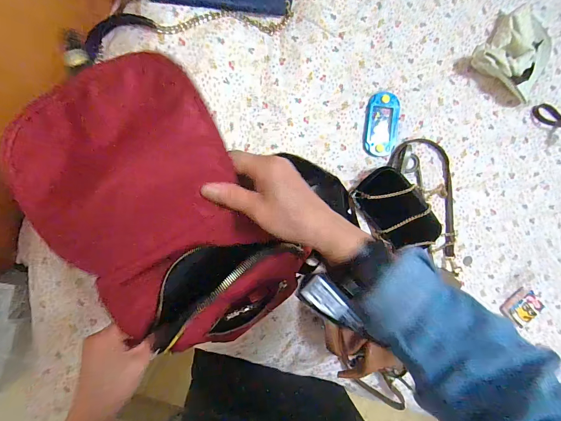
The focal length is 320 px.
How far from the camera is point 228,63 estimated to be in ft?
1.850

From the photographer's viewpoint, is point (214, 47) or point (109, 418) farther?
point (214, 47)

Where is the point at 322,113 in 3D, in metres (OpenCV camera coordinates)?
(0.086, -0.197, 0.645)

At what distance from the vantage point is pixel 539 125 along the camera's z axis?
27.14 inches

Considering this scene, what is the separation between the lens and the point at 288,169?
305 mm

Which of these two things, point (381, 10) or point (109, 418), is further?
point (381, 10)

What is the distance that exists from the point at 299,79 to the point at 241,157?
37.9 centimetres

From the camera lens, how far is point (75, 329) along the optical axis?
57.2 centimetres

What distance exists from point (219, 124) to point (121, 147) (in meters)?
0.290

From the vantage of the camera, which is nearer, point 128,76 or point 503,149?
point 128,76

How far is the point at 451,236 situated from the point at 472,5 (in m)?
0.491

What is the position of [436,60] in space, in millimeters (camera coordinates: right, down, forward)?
(327, -314, 664)

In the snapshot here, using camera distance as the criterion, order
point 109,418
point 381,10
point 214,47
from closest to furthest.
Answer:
point 109,418, point 214,47, point 381,10

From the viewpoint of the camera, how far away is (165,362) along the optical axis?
0.779 m

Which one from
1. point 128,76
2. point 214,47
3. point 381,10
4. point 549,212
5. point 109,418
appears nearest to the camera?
point 128,76

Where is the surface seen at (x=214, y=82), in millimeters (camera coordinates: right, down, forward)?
(-116, -224, 555)

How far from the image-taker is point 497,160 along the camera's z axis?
0.698m

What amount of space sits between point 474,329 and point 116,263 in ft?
1.144

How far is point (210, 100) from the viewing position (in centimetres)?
55.7

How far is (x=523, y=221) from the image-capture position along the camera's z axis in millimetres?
715

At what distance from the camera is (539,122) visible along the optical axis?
68.8 centimetres

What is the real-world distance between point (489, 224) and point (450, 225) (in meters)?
0.095

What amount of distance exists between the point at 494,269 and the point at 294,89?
1.983 feet
